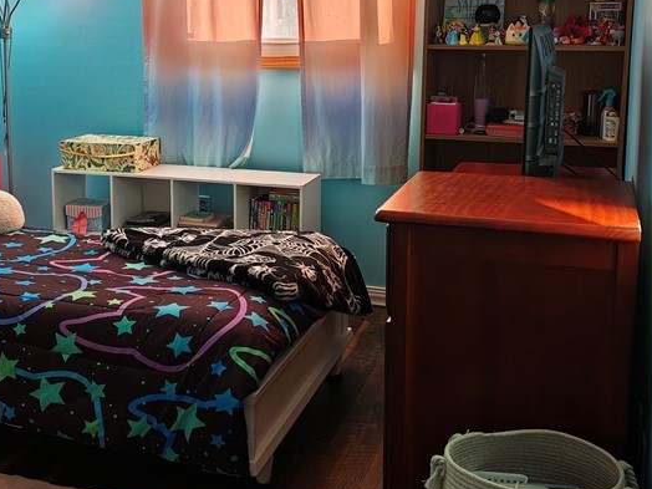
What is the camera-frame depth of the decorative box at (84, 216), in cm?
441.8
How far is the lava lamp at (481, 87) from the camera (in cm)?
379.4
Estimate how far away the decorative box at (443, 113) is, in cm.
377.8
